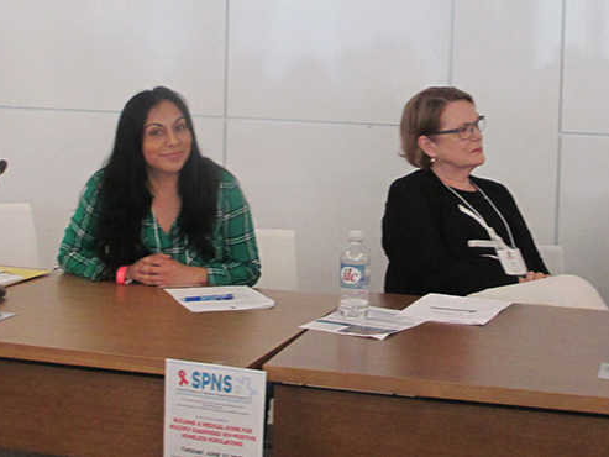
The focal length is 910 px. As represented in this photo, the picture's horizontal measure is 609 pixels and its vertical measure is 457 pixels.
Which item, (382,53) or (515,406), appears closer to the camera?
(515,406)

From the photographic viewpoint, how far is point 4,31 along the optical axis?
4.05 m

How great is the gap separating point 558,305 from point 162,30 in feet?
7.39

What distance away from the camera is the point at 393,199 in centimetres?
290

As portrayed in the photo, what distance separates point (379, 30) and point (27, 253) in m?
1.61

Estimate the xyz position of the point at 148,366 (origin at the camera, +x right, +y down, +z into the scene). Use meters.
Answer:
(-0.29, 0.25, 1.71)

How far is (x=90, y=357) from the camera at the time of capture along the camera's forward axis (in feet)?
5.77

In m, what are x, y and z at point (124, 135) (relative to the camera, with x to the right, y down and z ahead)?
(-0.53, -0.28, 2.76)

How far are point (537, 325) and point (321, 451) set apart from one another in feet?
2.17

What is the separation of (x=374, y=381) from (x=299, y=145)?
232 centimetres

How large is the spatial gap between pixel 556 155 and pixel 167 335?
2.17 metres

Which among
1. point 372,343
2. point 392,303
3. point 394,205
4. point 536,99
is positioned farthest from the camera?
point 536,99

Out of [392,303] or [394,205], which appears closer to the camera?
[392,303]

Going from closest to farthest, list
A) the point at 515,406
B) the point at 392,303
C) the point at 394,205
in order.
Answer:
the point at 515,406
the point at 392,303
the point at 394,205

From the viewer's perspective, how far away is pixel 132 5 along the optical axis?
3922mm

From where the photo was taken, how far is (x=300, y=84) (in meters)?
3.78

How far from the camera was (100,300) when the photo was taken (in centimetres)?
231

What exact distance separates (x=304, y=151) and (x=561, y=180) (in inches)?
41.8

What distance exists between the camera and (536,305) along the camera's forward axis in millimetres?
2282

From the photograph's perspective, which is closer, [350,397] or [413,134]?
[350,397]

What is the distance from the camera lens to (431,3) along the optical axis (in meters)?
3.63

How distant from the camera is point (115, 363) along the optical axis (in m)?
1.74

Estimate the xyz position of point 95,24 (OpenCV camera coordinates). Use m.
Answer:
(-0.88, -0.87, 3.96)
